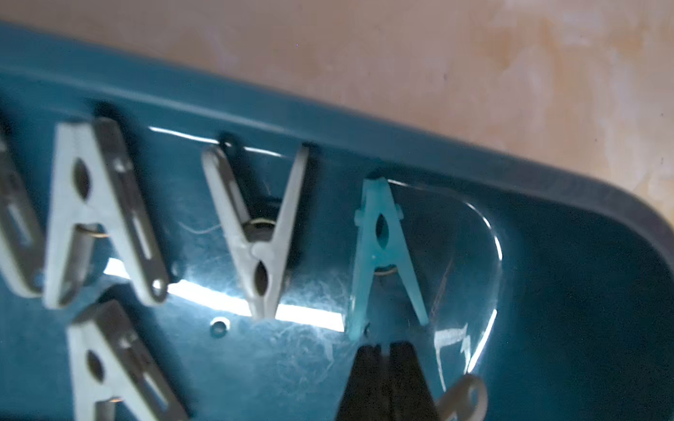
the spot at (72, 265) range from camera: 11.2 centimetres
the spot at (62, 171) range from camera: 10.1 centimetres
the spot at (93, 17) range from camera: 10.3 centimetres
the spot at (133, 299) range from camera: 12.2 centimetres
